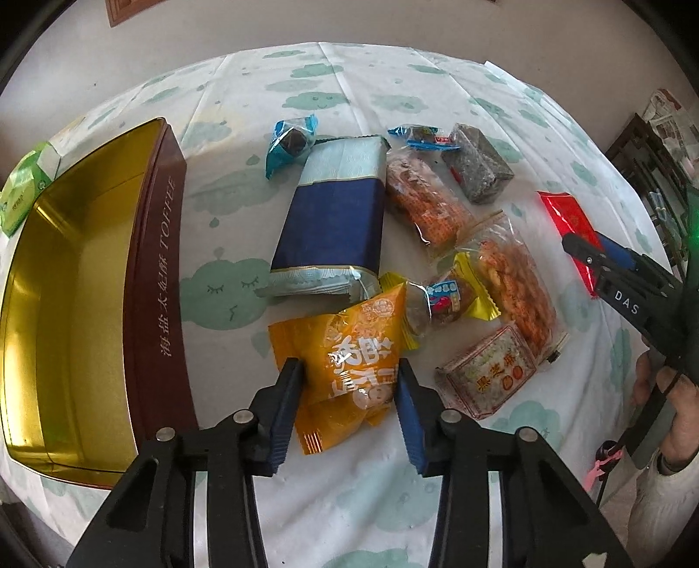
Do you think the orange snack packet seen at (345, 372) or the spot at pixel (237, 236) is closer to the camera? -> The orange snack packet seen at (345, 372) is in front.
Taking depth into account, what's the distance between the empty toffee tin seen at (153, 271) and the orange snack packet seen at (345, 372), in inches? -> Roughly 4.1 in.
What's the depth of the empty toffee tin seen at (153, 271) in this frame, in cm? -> Depth: 10.9 cm.
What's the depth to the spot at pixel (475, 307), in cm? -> I'd estimate 13.0 cm.
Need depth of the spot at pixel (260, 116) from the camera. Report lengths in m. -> 0.207 m or so.
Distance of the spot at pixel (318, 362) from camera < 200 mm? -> yes
